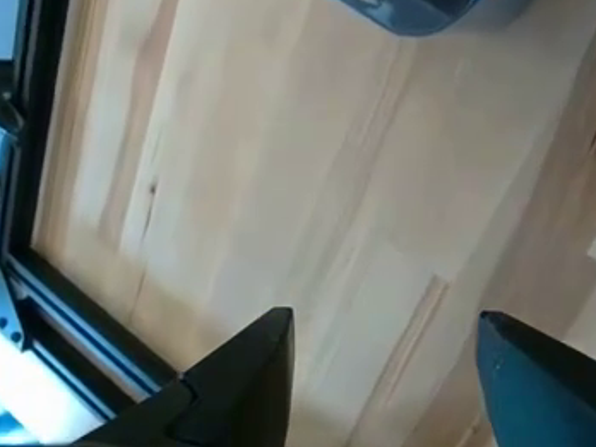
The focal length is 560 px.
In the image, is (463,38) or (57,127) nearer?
(463,38)

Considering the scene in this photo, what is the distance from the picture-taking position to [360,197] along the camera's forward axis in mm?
296

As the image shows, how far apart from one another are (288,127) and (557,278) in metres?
0.16

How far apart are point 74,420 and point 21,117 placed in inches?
9.36

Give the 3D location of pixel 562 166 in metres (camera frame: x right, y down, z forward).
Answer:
(0.117, -0.025, 0.236)

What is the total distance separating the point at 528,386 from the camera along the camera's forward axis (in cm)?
8.1

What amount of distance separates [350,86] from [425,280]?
107 millimetres

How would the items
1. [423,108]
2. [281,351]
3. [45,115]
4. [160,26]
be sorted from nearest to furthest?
[281,351] → [423,108] → [160,26] → [45,115]

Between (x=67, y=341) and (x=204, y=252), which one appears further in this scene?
(x=67, y=341)

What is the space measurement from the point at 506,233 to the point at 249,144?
6.15 inches

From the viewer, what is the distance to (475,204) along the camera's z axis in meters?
0.26

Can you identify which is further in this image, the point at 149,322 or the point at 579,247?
the point at 149,322

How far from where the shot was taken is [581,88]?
0.744 ft

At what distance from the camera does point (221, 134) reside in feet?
1.12

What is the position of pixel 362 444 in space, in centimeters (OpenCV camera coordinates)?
(3.9, 13.2, 32.3)

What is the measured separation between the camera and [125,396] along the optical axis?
41.6cm

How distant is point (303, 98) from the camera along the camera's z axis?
30.5 cm

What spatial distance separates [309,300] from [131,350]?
16.0 centimetres

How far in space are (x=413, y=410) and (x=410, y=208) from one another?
0.11 metres

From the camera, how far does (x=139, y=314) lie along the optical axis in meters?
0.42

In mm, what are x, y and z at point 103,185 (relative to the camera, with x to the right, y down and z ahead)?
(-138, -27, 412)

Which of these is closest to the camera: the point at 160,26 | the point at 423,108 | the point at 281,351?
the point at 281,351

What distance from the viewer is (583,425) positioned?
0.219 feet
